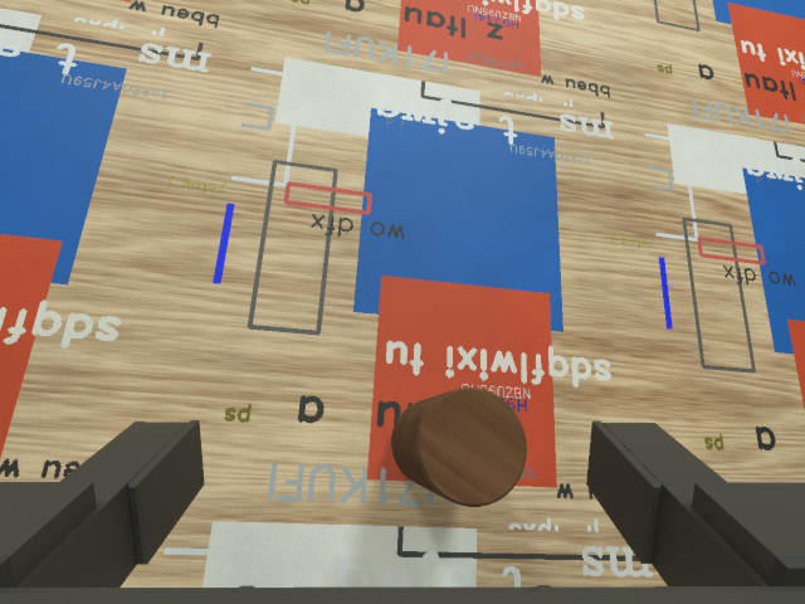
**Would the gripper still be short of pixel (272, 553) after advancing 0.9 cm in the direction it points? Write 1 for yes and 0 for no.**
1

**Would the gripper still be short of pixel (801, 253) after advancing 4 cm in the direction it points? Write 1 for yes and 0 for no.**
1

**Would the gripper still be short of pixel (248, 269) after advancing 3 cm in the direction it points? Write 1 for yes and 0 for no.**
1

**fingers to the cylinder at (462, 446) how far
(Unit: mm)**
Approx. 17 mm

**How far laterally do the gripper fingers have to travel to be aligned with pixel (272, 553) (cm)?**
Left by 3.8 cm

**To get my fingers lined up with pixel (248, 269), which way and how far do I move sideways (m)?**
Left by 0.052 m

